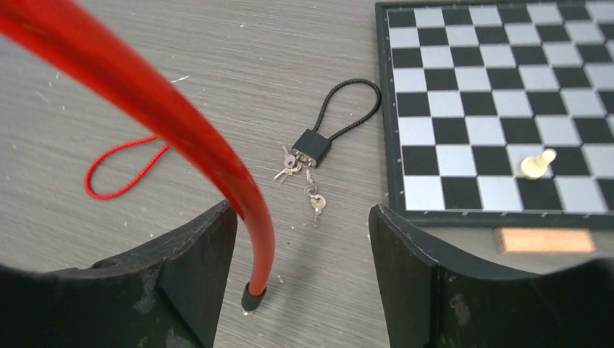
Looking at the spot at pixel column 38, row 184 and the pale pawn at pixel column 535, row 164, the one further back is the spot at pixel column 38, row 184.
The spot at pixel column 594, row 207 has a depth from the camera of 28.5 centimeters.
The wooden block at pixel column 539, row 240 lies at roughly 28.2 centimeters from the camera.
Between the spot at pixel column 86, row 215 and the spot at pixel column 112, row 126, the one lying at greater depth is the spot at pixel column 112, row 126.
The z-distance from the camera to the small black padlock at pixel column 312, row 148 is 33.9 centimeters.
